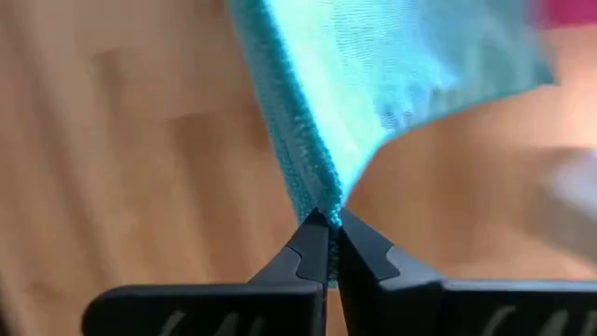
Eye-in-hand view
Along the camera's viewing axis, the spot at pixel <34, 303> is 11.2 in out.
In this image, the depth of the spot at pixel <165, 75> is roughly 10.4 in.
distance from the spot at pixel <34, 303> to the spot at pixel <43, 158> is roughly 5.6 in
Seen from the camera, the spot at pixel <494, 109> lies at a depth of 12.4 in.
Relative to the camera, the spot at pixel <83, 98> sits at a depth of 10.1 in.
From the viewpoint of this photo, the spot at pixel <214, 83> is 10.7 in away.
